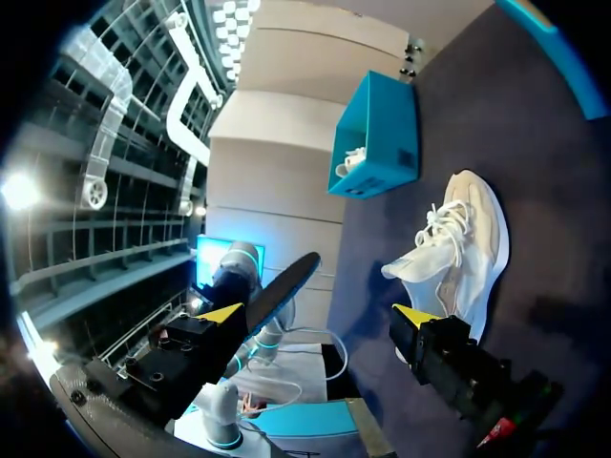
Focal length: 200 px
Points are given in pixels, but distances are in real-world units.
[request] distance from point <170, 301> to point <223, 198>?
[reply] Close to 601.7 centimetres.
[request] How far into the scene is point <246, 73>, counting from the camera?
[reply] I'd say 148.5 centimetres.
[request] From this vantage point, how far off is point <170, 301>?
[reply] I'd say 526.0 centimetres.
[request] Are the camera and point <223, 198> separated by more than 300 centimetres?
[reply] no
